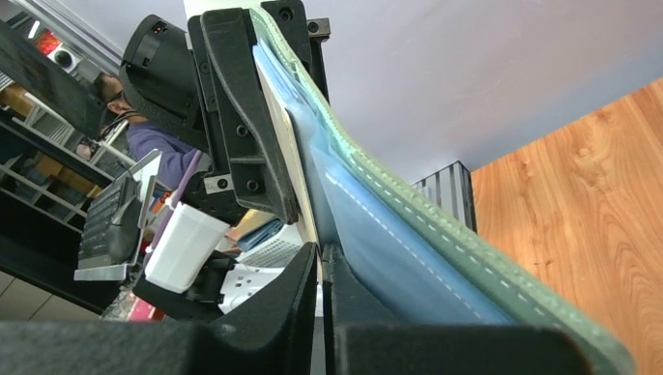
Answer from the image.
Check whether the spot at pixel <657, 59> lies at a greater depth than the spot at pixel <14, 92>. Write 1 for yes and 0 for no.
0
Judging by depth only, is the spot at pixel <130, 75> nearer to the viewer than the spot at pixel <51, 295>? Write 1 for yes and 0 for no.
1
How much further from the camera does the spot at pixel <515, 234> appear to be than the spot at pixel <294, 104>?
about 40.7 cm
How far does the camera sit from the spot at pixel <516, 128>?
about 66.0 cm
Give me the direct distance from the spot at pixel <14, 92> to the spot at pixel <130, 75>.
about 436.2 cm
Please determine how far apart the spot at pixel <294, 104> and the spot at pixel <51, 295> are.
about 421.1 cm
